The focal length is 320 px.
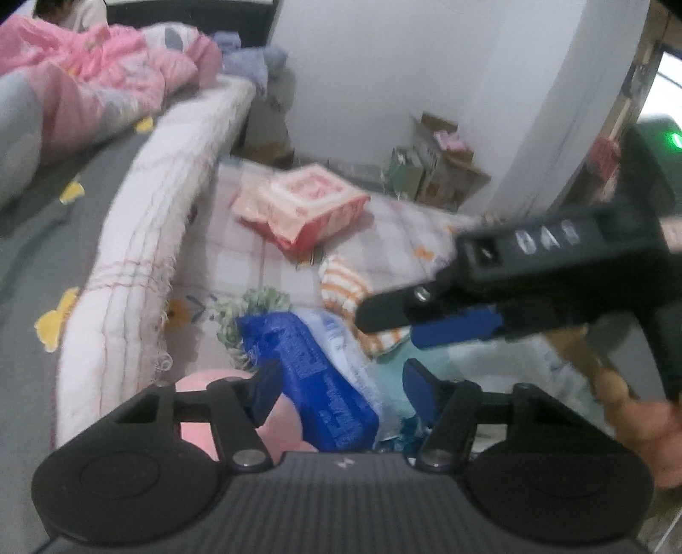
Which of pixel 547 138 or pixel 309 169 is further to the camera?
pixel 547 138

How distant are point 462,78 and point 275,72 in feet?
3.668

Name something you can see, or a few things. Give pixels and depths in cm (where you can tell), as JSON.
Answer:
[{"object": "blue plastic pack", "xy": [315, 375], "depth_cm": 21.5}, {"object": "pink plush toy", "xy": [205, 383]}]

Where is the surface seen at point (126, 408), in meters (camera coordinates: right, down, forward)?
(-0.064, 0.034, 0.072)

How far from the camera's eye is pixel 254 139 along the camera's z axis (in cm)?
169.3

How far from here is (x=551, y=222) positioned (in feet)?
0.278

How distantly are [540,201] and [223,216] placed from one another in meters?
1.721

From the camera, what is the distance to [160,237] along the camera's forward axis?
243 mm

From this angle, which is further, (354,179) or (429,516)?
(354,179)

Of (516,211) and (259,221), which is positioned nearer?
(259,221)

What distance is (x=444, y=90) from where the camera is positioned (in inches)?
63.05

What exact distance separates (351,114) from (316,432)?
6.128 ft

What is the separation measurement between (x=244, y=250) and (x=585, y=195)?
2.197 metres

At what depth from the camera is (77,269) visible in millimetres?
208

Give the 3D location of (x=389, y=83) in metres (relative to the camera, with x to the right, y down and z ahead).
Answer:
(0.257, -1.206, 1.556)

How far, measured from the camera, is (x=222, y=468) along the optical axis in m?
0.055

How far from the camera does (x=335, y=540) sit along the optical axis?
3.8 cm

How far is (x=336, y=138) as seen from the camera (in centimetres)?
177.6
